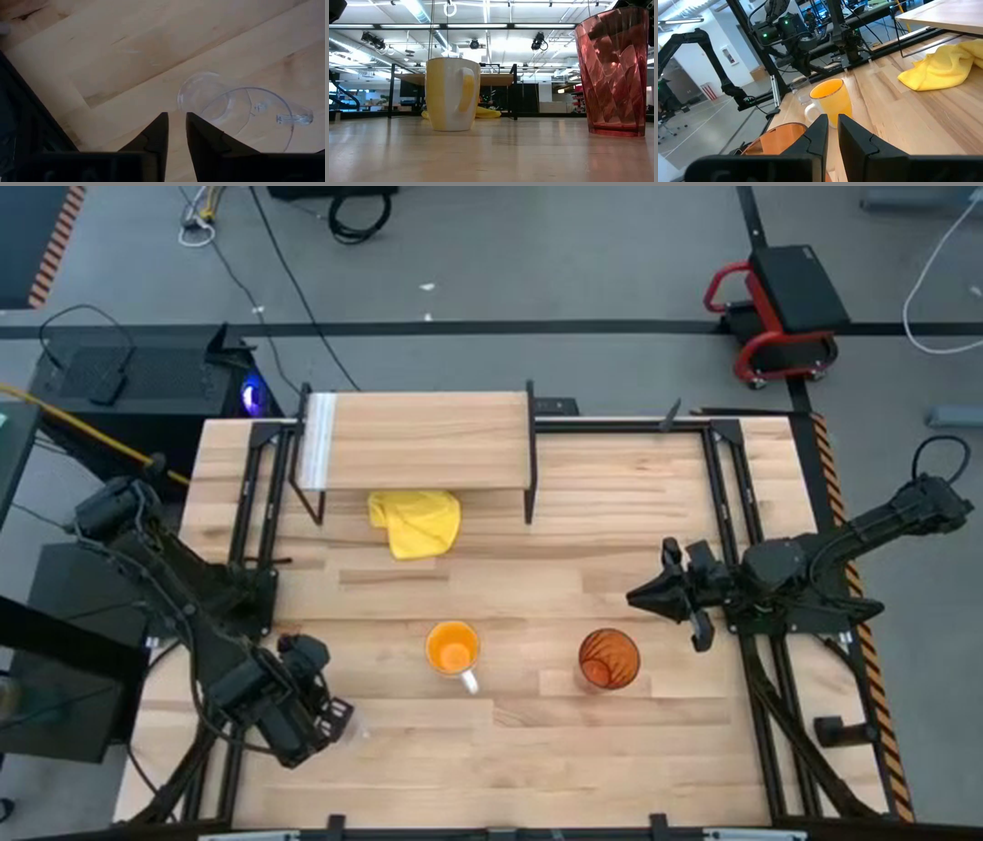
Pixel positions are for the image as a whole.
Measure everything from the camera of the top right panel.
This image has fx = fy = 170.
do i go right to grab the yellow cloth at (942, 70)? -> Yes
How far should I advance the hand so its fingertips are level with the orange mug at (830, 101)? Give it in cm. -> 23.1 cm
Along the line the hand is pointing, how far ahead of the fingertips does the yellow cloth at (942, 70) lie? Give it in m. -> 0.296 m
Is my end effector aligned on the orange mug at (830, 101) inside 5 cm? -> No
